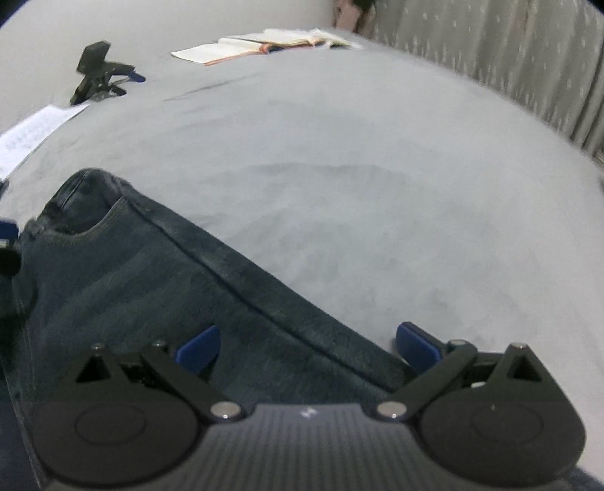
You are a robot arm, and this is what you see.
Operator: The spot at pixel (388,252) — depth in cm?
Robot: 21cm
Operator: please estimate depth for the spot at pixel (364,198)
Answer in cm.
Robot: 25cm
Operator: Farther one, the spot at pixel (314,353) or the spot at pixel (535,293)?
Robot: the spot at pixel (535,293)
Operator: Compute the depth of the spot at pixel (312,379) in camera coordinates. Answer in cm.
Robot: 13cm
